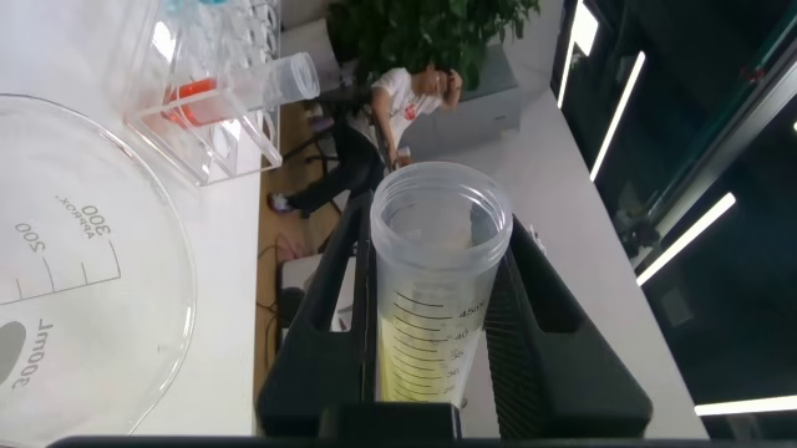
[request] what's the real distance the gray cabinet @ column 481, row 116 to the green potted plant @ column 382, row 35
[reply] Approx. 1.126 metres.
